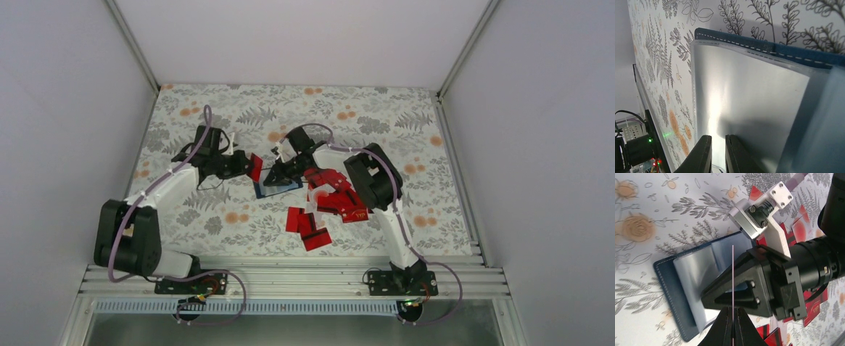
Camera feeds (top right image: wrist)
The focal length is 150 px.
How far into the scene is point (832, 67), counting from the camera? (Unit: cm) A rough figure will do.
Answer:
~5 cm
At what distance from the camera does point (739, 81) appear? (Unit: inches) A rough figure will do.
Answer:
~3 in
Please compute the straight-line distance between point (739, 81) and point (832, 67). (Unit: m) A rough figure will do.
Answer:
~0.04 m
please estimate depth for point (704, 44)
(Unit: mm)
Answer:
~97 mm
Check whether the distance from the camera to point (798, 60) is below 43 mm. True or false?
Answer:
false
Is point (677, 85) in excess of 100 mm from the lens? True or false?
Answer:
true
